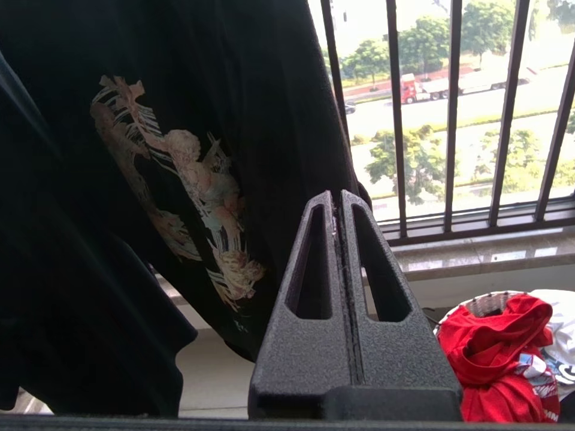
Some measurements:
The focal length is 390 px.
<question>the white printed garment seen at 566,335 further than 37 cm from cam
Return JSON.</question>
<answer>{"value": true}</answer>
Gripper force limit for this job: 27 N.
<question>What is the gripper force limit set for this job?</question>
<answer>The gripper force limit is 27 N.</answer>
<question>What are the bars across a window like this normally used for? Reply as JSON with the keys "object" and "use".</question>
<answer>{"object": "window bars", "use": "keeping people from falling out or getting in"}</answer>
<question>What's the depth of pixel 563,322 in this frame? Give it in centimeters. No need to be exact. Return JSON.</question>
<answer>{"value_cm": 83}</answer>
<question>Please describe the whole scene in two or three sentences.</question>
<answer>Dark clothes hang on the left, one with a faded printed picture on it, next to a bright window with vertical bars. Beyond the bars there are trees and a road with a red-fronted truck. A black gripper points into the view from below, and a basket holding red and white clothes sits at the lower right.</answer>
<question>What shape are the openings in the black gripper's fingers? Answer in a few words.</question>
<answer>Long and tapered, roughly triangular</answer>
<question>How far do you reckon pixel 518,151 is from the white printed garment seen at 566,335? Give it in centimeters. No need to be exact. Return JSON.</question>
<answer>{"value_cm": 47}</answer>
